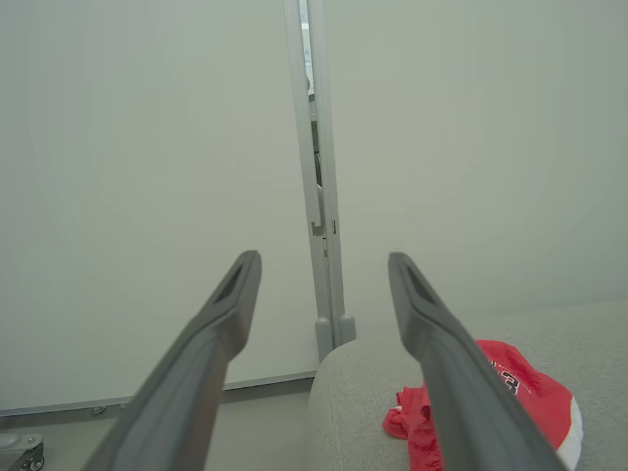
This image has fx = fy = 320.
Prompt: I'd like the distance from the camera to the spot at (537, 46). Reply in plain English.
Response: Looking through the camera, the spot at (537, 46) is about 29.2 inches away.

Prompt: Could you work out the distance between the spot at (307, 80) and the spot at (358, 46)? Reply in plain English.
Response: The spot at (358, 46) lies at a distance from the spot at (307, 80) of about 5.3 inches.

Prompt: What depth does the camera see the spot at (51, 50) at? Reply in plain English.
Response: The distance from the camera to the spot at (51, 50) is 25.4 inches.

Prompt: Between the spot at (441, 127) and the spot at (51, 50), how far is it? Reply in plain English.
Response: As the crow flies, the spot at (51, 50) to the spot at (441, 127) is 34.7 inches.

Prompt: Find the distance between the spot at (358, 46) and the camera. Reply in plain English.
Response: The distance from the camera to the spot at (358, 46) is 28.1 inches.

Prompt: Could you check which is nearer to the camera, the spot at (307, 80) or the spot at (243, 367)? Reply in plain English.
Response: Depth-wise, of the spot at (307, 80) and the spot at (243, 367), the nearer is the spot at (307, 80).

